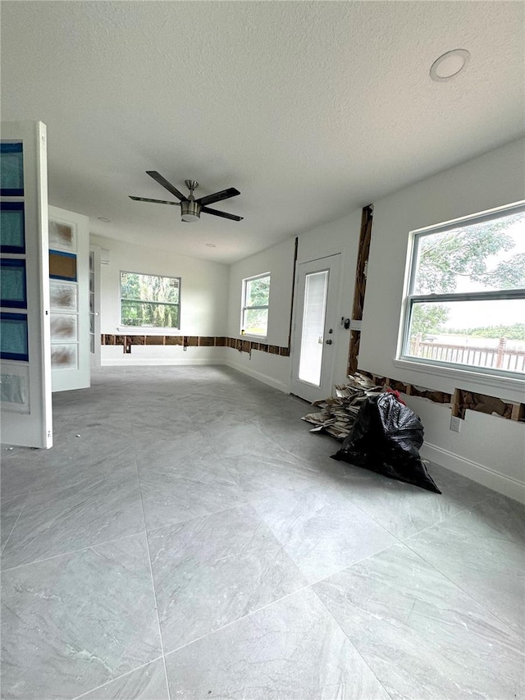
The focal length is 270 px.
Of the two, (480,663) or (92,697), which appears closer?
(92,697)

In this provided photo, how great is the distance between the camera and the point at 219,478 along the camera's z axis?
1.95 metres

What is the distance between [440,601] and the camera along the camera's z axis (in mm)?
1158

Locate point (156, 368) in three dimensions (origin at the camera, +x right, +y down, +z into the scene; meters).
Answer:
(-2.29, 0.39, 5.87)

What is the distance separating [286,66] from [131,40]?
0.84 metres

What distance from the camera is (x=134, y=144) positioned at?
231 centimetres

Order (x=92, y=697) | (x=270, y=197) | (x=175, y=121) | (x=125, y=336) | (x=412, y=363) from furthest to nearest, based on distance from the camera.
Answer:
(x=125, y=336), (x=270, y=197), (x=412, y=363), (x=175, y=121), (x=92, y=697)

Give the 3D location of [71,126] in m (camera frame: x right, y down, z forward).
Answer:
(-1.51, -1.77, 2.16)

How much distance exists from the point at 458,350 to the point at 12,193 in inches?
147

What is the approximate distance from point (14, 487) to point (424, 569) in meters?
2.39

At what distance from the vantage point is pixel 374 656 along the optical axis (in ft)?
3.11

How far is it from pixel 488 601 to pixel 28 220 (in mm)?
3495

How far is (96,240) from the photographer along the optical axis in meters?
5.38

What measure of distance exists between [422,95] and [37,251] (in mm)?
2795

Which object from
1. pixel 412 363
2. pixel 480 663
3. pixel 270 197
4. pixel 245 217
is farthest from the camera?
pixel 245 217

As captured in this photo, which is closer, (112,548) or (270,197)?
(112,548)

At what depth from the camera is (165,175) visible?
2807mm

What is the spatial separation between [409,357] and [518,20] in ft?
7.09

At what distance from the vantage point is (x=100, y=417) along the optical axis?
2951 mm

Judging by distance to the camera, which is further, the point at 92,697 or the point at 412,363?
the point at 412,363

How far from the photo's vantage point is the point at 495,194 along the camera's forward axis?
2.04m

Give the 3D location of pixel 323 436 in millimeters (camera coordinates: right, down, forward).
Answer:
(629, 896, 2805)

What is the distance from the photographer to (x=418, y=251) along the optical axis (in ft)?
8.65
